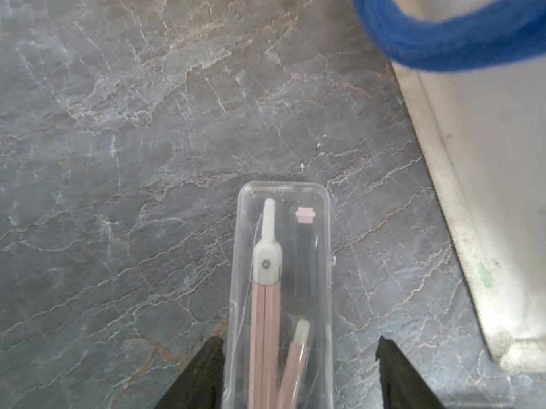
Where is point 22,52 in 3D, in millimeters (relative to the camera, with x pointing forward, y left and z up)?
(170, 144, 83)

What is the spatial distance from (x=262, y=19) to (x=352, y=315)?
0.17 metres

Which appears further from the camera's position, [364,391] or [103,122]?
[103,122]

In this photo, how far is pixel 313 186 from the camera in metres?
0.14

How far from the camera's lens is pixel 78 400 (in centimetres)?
12.6

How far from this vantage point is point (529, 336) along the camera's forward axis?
4.43 inches

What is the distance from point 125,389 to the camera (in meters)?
0.13

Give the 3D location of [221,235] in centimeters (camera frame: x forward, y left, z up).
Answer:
(14.0, 2.5, -1.5)

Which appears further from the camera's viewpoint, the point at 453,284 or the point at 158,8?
the point at 158,8

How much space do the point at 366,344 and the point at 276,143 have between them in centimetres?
10.7

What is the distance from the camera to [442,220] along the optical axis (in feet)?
0.44

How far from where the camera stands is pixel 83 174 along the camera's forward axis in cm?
15.1

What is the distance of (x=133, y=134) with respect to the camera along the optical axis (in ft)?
0.51

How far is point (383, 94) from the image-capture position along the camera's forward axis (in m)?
0.15

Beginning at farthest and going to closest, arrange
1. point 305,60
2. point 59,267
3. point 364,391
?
point 305,60 → point 59,267 → point 364,391

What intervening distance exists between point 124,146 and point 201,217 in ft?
0.19

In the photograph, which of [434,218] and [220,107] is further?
[220,107]

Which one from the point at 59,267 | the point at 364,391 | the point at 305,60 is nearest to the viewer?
the point at 364,391

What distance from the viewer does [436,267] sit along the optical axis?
0.13m

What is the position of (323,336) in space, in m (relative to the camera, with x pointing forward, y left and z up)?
(0.125, -0.024, -0.058)

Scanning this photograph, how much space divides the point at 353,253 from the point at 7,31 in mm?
233

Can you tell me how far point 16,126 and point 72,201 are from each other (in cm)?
5.3

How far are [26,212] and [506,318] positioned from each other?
24.1cm
